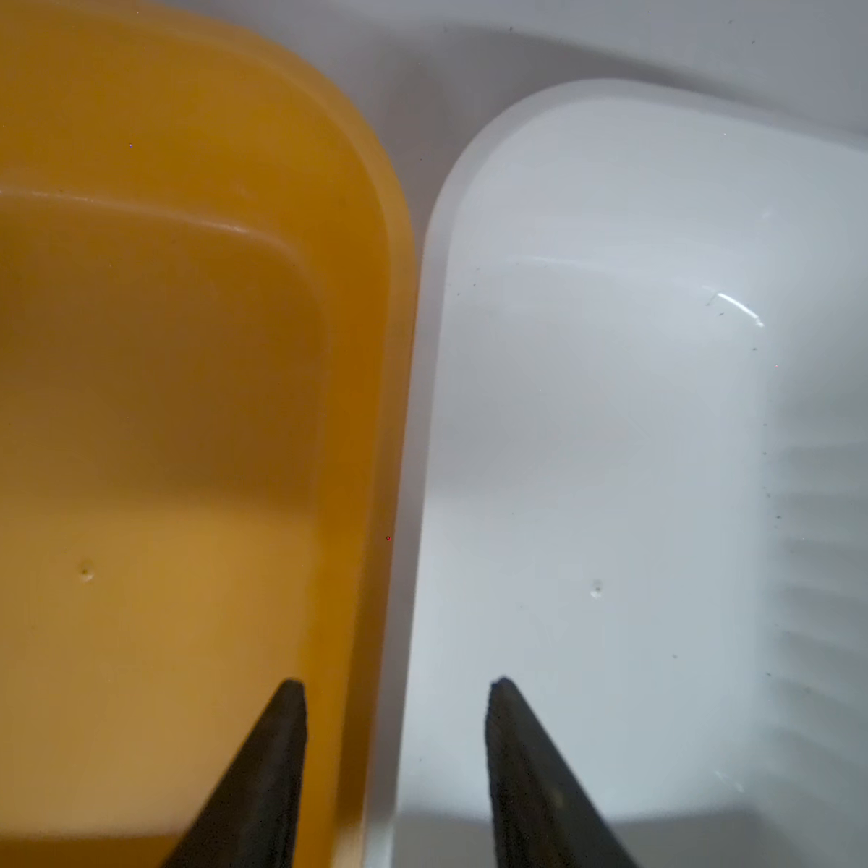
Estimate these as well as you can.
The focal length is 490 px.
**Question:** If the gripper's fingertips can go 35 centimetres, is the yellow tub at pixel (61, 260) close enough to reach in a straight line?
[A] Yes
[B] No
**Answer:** [A] Yes

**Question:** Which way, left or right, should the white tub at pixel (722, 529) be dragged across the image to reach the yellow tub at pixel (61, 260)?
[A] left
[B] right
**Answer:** [A] left

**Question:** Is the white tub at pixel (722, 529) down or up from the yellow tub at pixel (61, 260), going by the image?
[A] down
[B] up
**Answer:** [A] down

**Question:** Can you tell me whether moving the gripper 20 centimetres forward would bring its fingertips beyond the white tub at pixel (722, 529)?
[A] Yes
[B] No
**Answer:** [A] Yes

